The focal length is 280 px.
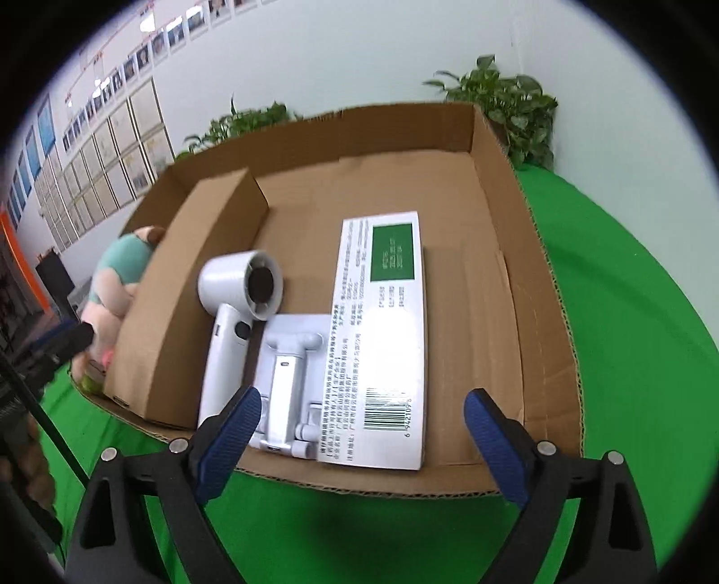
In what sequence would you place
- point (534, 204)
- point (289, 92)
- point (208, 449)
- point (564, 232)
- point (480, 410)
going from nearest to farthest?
point (208, 449), point (480, 410), point (564, 232), point (534, 204), point (289, 92)

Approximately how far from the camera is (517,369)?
153mm

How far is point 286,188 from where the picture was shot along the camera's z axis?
11.87 inches

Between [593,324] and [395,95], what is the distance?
1.061 meters

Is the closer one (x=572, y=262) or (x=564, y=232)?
(x=572, y=262)

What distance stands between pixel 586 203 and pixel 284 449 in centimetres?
62.7

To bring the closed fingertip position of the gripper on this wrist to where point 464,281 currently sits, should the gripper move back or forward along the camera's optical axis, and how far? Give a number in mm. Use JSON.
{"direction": "forward", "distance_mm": 64}

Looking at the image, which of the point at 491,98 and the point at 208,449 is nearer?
the point at 208,449

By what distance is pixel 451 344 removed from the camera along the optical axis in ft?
0.567

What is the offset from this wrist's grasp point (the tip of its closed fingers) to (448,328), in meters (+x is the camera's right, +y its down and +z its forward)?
(0.056, -0.025, 0.050)

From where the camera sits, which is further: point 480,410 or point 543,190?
point 543,190

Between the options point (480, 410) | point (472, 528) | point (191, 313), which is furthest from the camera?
point (191, 313)

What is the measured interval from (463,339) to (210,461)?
0.157 metres

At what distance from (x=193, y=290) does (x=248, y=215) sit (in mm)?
105

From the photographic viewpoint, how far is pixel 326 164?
31.3cm

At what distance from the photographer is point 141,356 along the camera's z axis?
0.155 m

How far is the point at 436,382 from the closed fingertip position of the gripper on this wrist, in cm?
5.6

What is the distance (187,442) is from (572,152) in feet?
2.997

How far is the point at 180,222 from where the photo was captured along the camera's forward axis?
8.87 inches

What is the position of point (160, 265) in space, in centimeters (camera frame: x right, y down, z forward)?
(-18.3, -4.1, 20.0)

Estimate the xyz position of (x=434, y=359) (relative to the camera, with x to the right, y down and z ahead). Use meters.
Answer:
(0.045, 0.031, 0.170)

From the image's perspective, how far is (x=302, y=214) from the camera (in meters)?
0.267

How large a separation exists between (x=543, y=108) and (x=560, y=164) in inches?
7.50

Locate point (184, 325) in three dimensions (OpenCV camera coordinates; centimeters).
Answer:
(-13.4, 1.1, 17.8)

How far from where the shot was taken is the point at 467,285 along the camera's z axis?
7.53 inches

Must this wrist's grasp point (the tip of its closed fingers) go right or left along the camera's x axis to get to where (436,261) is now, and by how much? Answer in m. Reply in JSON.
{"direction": "right", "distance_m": 0.056}

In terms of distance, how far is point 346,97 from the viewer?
2.828 ft
